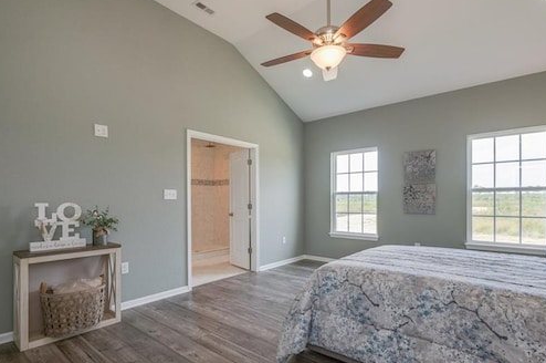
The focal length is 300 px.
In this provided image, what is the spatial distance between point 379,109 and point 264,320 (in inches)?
150

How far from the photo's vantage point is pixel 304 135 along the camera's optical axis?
235 inches

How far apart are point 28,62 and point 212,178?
4.14 metres

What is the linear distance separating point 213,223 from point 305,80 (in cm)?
357

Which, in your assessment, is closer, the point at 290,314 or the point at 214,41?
the point at 290,314

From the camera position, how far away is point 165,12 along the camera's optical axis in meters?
3.76

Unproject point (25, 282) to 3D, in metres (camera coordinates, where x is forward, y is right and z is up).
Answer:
(2.37, -1.98, -0.82)

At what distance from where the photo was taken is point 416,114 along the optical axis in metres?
4.59

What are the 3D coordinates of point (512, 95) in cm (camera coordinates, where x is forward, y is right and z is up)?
(384, 311, 111)

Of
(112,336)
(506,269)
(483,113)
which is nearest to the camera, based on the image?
(506,269)

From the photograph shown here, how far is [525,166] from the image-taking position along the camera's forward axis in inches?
149

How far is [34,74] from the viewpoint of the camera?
2.77 meters

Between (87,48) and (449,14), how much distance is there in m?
3.89

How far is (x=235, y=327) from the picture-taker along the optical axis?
2754mm

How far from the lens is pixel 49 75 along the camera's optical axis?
2852mm

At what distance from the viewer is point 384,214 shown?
15.8ft

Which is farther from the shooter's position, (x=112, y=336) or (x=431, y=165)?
(x=431, y=165)

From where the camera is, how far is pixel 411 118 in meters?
4.63

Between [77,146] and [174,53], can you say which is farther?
[174,53]

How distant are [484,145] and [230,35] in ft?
12.8

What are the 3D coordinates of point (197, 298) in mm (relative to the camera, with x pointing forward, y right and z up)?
(3565, -918, -1426)

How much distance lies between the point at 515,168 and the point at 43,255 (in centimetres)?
535

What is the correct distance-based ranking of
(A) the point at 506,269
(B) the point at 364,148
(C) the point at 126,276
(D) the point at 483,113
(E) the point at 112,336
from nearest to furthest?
(A) the point at 506,269
(E) the point at 112,336
(C) the point at 126,276
(D) the point at 483,113
(B) the point at 364,148
